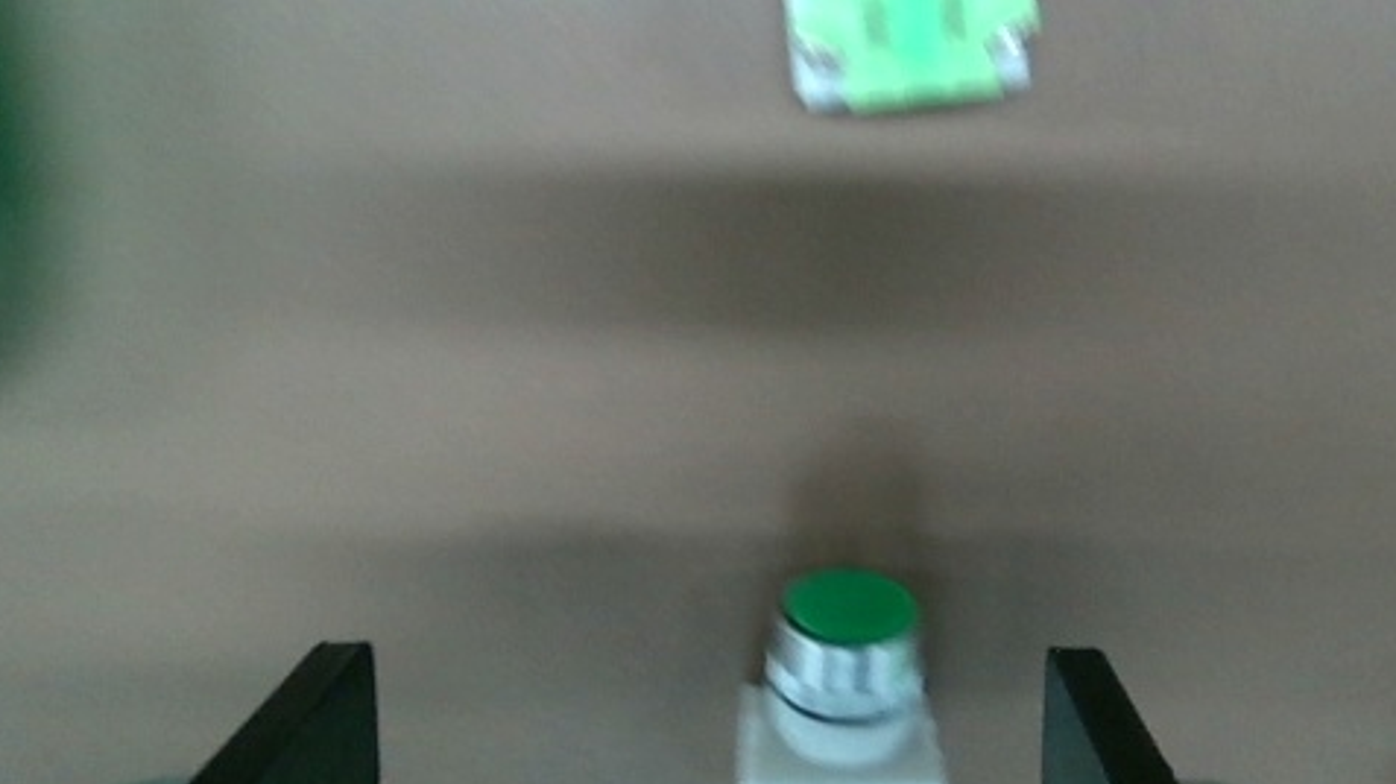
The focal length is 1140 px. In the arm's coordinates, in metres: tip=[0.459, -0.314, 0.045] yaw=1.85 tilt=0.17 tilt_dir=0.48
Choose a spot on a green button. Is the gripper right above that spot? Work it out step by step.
Green button: at (844, 604)
Where the gripper would land: (720, 493)
Offset right in the picture ≈ 0.023 m
Offset up in the picture ≈ -0.017 m
Picture right, in the arm's axes = (cos(yaw), sin(yaw)) = (cos(1.85), sin(1.85)) = (-0.276, 0.961)
Picture up, in the arm's axes = (-sin(yaw), cos(yaw)) = (-0.961, -0.276)
Move = offset right * picture right + offset up * picture up = 0.023 * (-0.276, 0.961) + (-0.017) * (-0.961, -0.276) = (0.010, 0.027) m
Goal = tip + move = (0.459, -0.314) + (0.010, 0.027) = (0.469, -0.287) m
Distance to move = sqrt(0.010^2 + 0.027^2) = 0.029 m
Lined up (within 0.02 m)? 0.029 >= 0.02, so no
